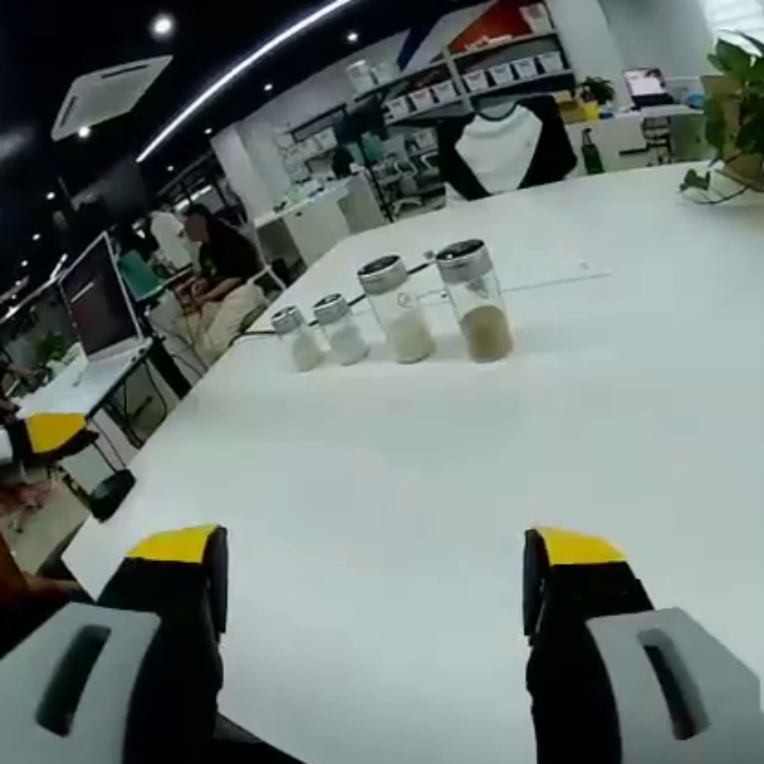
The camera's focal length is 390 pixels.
Operator: How wide is the seasoning bottle at [462, 262], for grasping purposes?
Robot: A grasp on the seasoning bottle at [462, 262] requires a jaw opening of about 5.2 centimeters.
Operator: Judging from the image, how far is the small white-filled jar at [332, 312] from the seasoning bottle at [462, 262]?
Robot: From the small white-filled jar at [332, 312] to the seasoning bottle at [462, 262] it is 19.5 centimeters.
Operator: Which is the more distant of the small white-filled jar at [332, 312] and the seasoning bottle at [462, 262]?
Robot: Between the seasoning bottle at [462, 262] and the small white-filled jar at [332, 312], the one that lies farther from the camera is the small white-filled jar.
